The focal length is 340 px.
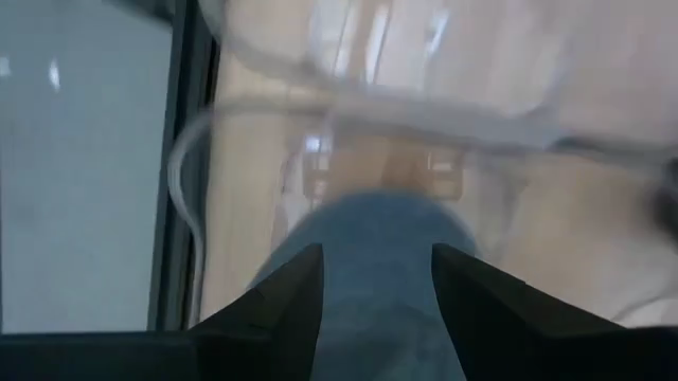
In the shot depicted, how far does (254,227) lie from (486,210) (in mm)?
147

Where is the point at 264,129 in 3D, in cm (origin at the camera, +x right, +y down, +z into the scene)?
(-4.8, -4.0, 21.3)

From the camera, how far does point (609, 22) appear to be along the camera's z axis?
183 mm

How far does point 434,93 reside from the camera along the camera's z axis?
0.654 feet

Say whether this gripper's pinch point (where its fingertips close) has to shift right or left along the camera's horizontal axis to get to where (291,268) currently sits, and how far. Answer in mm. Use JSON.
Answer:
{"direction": "left", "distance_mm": 23}

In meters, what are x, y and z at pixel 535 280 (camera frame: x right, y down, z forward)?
(0.122, 0.054, 0.214)

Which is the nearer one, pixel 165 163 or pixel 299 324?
pixel 299 324

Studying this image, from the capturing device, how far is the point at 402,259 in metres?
0.21

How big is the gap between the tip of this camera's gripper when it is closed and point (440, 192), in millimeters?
114

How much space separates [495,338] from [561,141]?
0.17 meters

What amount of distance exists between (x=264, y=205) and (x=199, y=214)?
0.147 ft

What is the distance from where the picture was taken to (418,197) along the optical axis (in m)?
0.21

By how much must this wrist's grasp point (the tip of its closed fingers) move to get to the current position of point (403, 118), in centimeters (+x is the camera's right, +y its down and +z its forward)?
(2.6, -6.4, 9.4)

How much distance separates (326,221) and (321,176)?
2.9 centimetres

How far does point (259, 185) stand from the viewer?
0.22m

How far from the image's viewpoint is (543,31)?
0.614 feet

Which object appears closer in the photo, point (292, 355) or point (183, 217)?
point (292, 355)

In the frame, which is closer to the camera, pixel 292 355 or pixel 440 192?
pixel 292 355

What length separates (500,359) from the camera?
0.07 metres

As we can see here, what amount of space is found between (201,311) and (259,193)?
0.10m

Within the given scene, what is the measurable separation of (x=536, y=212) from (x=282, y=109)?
0.17 meters

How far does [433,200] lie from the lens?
0.21 m

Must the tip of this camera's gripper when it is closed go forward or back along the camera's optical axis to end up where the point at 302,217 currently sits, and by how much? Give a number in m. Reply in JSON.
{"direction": "forward", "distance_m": 0.112}

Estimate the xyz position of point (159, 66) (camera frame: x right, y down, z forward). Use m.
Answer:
(-0.116, -0.082, 0.216)

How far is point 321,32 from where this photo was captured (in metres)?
0.20
